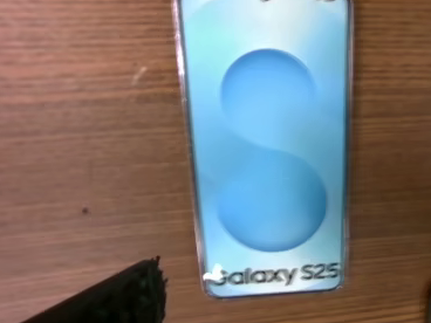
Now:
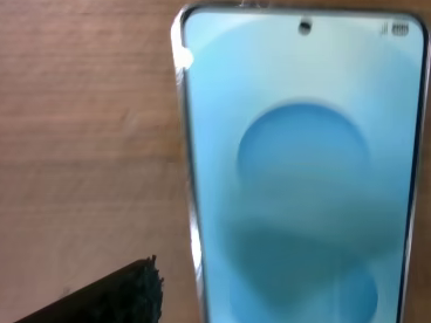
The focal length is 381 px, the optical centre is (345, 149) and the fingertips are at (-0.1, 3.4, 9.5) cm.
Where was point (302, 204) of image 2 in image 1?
[268, 125]
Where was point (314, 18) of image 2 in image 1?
out of view
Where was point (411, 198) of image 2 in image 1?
[347, 119]
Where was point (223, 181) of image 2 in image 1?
[210, 110]
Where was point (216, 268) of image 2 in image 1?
[206, 179]
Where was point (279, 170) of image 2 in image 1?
[251, 100]
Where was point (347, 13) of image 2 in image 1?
out of view
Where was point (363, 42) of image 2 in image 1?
[306, 7]
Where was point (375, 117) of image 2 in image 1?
[317, 61]
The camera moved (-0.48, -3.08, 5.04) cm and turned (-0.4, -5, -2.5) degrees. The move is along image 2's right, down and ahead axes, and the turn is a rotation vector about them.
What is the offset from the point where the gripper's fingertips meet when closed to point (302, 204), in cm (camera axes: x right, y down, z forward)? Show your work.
Match in image 1: (268, 125)
Lens distortion: small
Without the rotation = (268, 125) rotated by (0.4, 5, 2.5) degrees = (303, 120)
Parallax in y = 120 - 204 = -84 px
Pixels from centre = 120 - 149 = -29 px
Depth = (focal length * move down - pixels from centre * move ahead) / parallax = (381 * (-3.08) - (-29) * 5.04) / (-84) = (-1173.48 - (-146.16)) / (-84) = -1027.32 / (-84) = 12.2 cm
Right of the camera = (x - centre x) * depth / focal length = (302 - 345) * 12.2 / 381 = -1.4 cm
Down from the camera = (y - centre y) * depth / focal length = (204 - 149) * 12.2 / 381 = 1.8 cm
Offset = (right, down, depth) - fingertips = (-1.4, 1.8, 12.2) - (-0.1, 3.4, 9.5) = (-1.3, -1.6, 2.7) cm
Between the fingers? no
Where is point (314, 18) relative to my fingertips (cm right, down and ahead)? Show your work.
Match in image 1: out of view, so can't triangulate
Depth by eye ~ 10.5 cm
Right of the camera = (x - centre x) * depth / focal length = (314 - 345) * 10.5 / 381 = -0.9 cm
Down from the camera = (y - centre y) * depth / focal length = (18 - 149) * 10.5 / 381 = -3.6 cm
Offset = (right, down, depth) - fingertips = (-0.9, -3.6, 10.5) - (-0.1, 3.4, 9.5) = (-0.8, -7.0, 1.0) cm
Between the fingers? no
